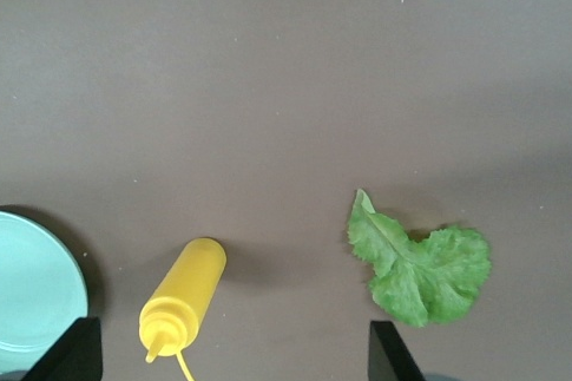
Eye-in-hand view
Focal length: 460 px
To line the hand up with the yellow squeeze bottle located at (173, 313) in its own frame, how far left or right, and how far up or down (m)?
The sideways and vertical offset from the gripper's axis to the yellow squeeze bottle located at (173, 313) is 0.061 m to the left and 0.076 m down.

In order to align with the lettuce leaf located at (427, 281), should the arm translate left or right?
To reach the lettuce leaf located at (427, 281), the hand has to go right.

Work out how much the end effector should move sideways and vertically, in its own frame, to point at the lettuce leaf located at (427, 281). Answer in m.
To line the gripper up with the lettuce leaf located at (427, 281) in its own frame, it should move 0.178 m to the right and 0.096 m down.

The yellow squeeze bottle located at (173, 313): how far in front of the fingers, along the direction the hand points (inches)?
Along where the gripper points, the separation between its tips and the yellow squeeze bottle located at (173, 313) is 7.2 in.

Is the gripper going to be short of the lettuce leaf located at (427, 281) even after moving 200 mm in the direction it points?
Yes.

